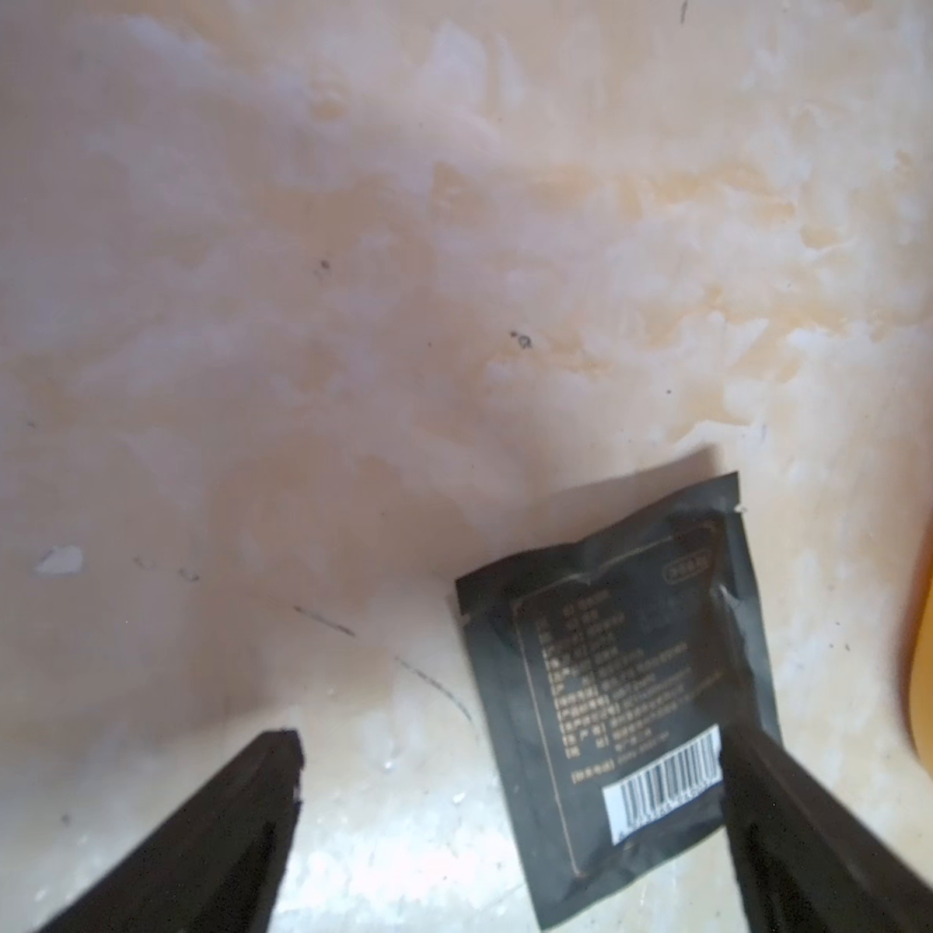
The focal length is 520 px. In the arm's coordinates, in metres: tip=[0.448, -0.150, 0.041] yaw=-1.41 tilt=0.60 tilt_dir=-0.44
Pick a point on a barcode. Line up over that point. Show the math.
Barcode: at (683, 772)
Where the gripper would land: (463, 697)
Offset right in the image ≈ 0.058 m
Offset up in the image ≈ -0.025 m
Image right, in the arm's axes = (cos(yaw), sin(yaw)) = (cos(-1.41), sin(-1.41)) = (0.160, -0.987)
Image up, in the arm's axes = (-sin(yaw), cos(yaw)) = (0.987, 0.160)
Move = offset right × image right + offset up × image up = 0.058 × (0.160, -0.987) + (-0.025) × (0.987, 0.160) = (-0.015, -0.061) m
New position = tip + move = (0.448, -0.150) + (-0.015, -0.061) = (0.433, -0.211) m
Distance to move = √((-0.015)² + (-0.061)²) = 0.063 m
Already lined up (within 0.02 m)? 0.063 ≥ 0.02, so no
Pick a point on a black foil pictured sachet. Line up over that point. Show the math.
Black foil pictured sachet: at (611, 627)
Where the gripper would land: (463, 697)
Offset right in the image ≈ 0.036 m
Offset up in the image ≈ 0.013 m
Image right, in the arm's axes = (cos(yaw), sin(yaw)) = (cos(-1.41), sin(-1.41)) = (0.160, -0.987)
Image up, in the arm's axes = (-sin(yaw), cos(yaw)) = (0.987, 0.160)
Move = offset right × image right + offset up × image up = 0.036 × (0.160, -0.987) + 0.013 × (0.987, 0.160) = (0.019, -0.033) m
New position = tip + move = (0.448, -0.150) + (0.019, -0.033) = (0.467, -0.183) m
Distance to move = √(0.019² + (-0.033)²) = 0.038 m
Already lined up (within 0.02 m)? 0.038 ≥ 0.02, so no
